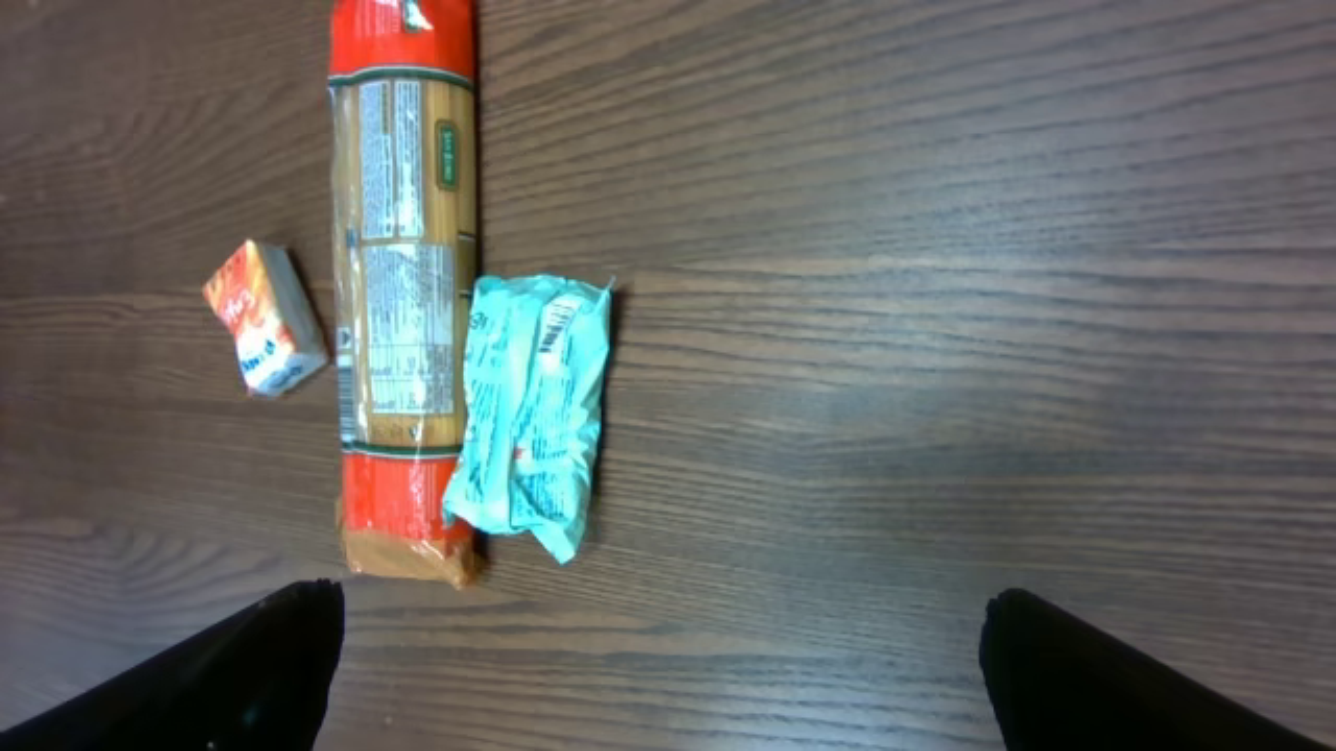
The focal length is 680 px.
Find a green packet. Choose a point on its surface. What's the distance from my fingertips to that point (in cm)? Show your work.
Where the fingertips would meet: pixel (660, 621), depth ≈ 9.5 cm
Green packet: pixel (535, 351), depth ≈ 30.5 cm
Forward = object depth - fingertip depth = 30.5 - 9.5 = 21.0 cm
Right of the fingertips ≈ -5.7 cm
Down from the fingertips ≈ -4.4 cm
Total distance = √(forward² + right² + down²) = √(21.0² + (-5.7)² + (-4.4)²) = 22.2 cm
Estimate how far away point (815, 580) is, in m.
0.283
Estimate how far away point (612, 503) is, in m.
0.319
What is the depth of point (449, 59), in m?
0.325
